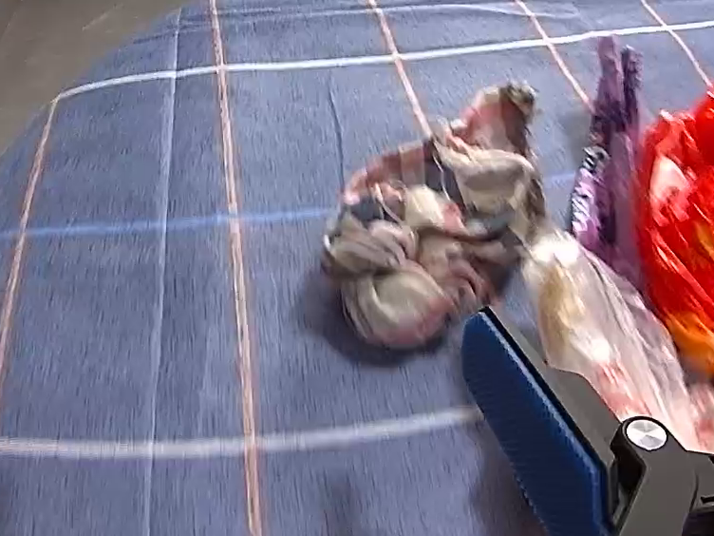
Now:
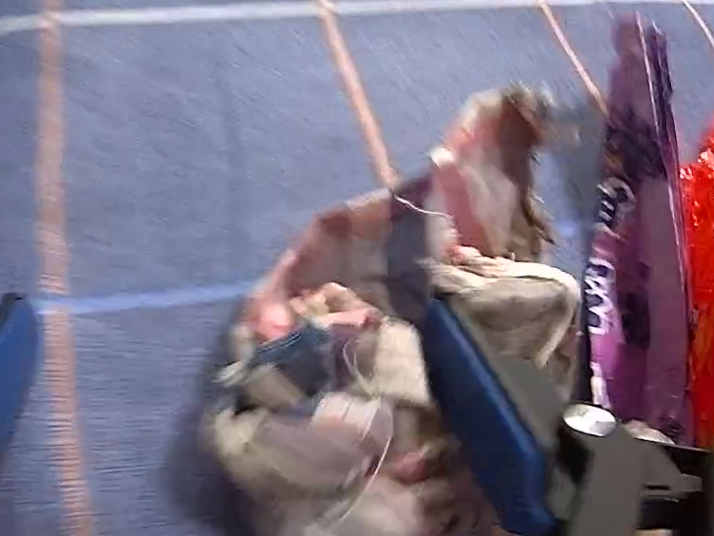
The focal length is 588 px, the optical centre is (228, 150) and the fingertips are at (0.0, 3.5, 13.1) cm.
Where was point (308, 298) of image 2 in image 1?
[370, 187]
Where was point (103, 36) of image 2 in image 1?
[255, 77]
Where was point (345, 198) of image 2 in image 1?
[397, 146]
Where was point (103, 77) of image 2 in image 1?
[256, 99]
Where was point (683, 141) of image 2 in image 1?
[646, 114]
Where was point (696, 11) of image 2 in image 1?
[678, 36]
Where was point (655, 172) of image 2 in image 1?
[618, 131]
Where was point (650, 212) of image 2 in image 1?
[615, 156]
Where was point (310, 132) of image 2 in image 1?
[386, 128]
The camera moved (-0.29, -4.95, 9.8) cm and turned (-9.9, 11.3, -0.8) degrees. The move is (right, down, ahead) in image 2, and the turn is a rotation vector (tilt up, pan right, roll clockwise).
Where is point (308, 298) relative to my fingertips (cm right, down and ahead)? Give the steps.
Match in image 1: (370, 187)
Lens distortion: small
Without the rotation = (370, 187) rotated by (9.9, -11.3, 0.8) degrees = (252, 86)
Disparity in y = 86 - 298 = -212 px
Pixels from centre = 86 - 150 = -64 px
Depth = (focal length * move down - pixels from centre * move ahead) / disparity = (588 * (-4.95) - (-64) * 9.8) / (-212) = (-2910.6 - (-627.2)) / (-212) = -2283.4 / (-212) = 10.8 cm
Right of the camera = (x - centre x) * depth / focal length = (308 - 228) * 10.8 / 588 = 1.5 cm
Down from the camera = (y - centre y) * depth / focal length = (298 - 150) * 10.8 / 588 = 2.7 cm
Offset = (right, down, depth) - fingertips = (1.5, 2.7, 10.8) - (0.0, 3.5, 13.1) = (1.5, -0.8, -2.3) cm
Would closing now pinch that exact spot? maybe
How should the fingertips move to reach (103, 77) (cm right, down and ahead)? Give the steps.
Match in image 1: (256, 99)
Lens distortion: small
Without the rotation = (256, 99) rotated by (9.9, -11.3, 0.8) degrees = (140, -8)
Disparity in y = -8 - 77 = -85 px
Pixels from centre = -8 - 150 = -158 px
Depth = (focal length * move down - pixels from centre * move ahead) / disparity = (588 * (-4.95) - (-158) * 9.8) / (-85) = (-2910.6 - (-1548.4)) / (-85) = -1362.2 / (-85) = 16.0 cm
Right of the camera = (x - centre x) * depth / focal length = (103 - 228) * 16.0 / 588 = -3.4 cm
Down from the camera = (y - centre y) * depth / focal length = (77 - 150) * 16.0 / 588 = -2.0 cm
Offset = (right, down, depth) - fingertips = (-3.4, -2.0, 16.0) - (0.0, 3.5, 13.1) = (-3.4, -5.5, 2.9) cm
Would closing now pinch that exact spot? no
